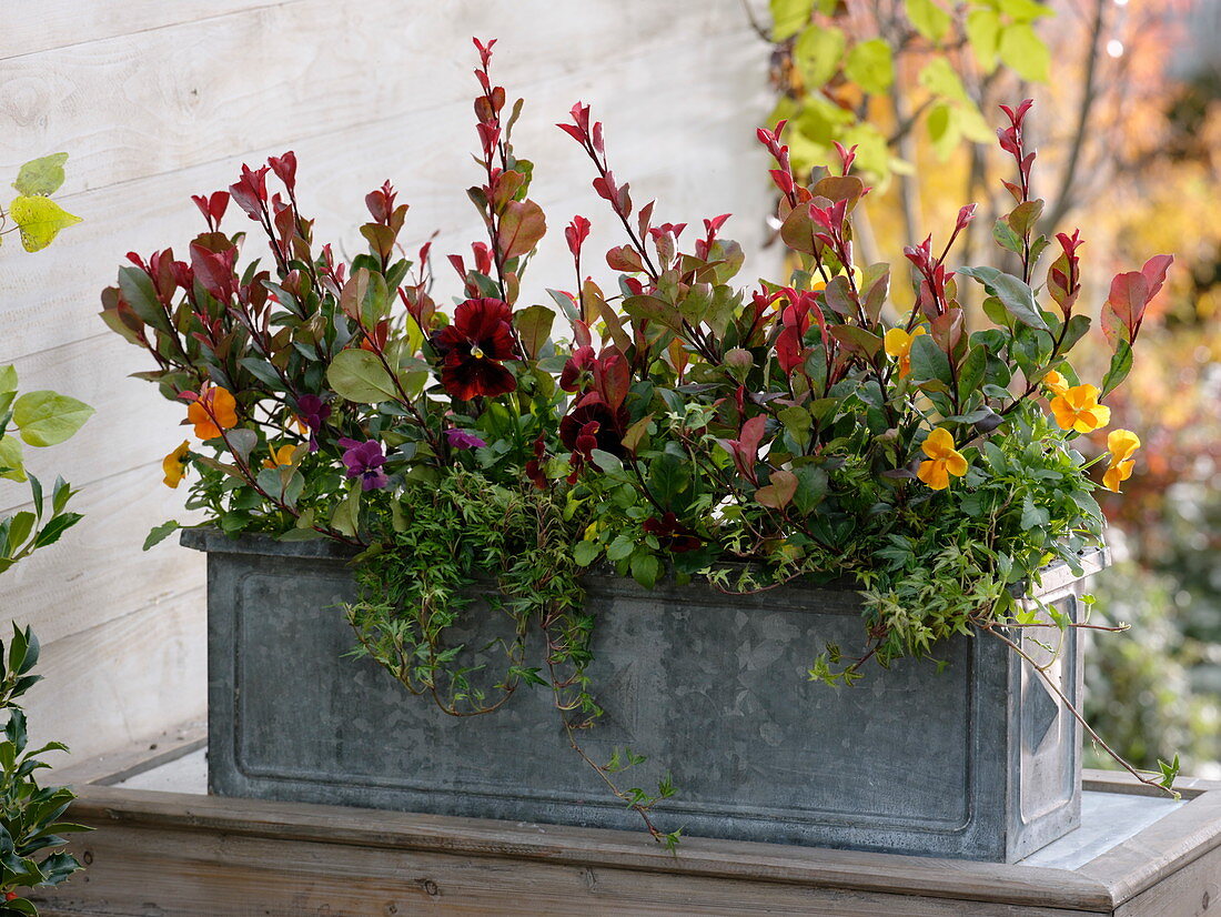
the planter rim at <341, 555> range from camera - 155 cm
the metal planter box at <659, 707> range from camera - 149 cm
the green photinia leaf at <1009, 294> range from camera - 137 cm
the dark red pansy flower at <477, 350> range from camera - 148 cm
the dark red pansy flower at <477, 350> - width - 6 cm
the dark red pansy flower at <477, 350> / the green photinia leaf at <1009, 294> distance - 37 cm
